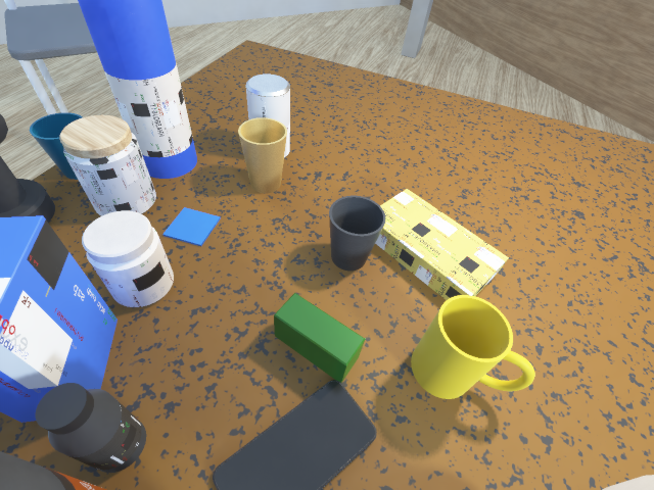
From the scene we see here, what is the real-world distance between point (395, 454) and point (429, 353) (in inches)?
3.91

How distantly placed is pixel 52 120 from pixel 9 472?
0.53 meters

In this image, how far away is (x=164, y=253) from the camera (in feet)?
1.33

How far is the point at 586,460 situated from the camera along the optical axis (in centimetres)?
35.1

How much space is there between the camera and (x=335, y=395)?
363mm

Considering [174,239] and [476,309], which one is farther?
[174,239]

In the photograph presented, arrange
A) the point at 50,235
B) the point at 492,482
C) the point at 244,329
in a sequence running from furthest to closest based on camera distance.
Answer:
the point at 244,329 > the point at 492,482 > the point at 50,235

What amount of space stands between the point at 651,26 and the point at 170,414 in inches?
106.94

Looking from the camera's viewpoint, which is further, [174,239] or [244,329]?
[174,239]

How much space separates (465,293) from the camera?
428 millimetres

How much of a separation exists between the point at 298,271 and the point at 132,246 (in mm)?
196

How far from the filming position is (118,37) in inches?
16.11

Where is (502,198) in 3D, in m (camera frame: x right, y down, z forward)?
(0.293, -0.078, 0.603)

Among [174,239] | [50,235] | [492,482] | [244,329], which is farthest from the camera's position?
[174,239]

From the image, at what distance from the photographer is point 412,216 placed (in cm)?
50.2

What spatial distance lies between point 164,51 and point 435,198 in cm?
43.7

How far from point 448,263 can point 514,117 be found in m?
0.52

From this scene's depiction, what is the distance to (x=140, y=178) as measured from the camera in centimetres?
47.6

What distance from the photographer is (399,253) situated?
1.587ft

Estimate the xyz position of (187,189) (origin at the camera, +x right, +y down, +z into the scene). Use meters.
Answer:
(-0.213, -0.085, 0.552)

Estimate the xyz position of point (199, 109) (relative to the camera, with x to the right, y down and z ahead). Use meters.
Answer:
(-0.247, -0.263, 0.701)

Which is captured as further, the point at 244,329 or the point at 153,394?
the point at 244,329

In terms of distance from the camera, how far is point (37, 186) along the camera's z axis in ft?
1.58
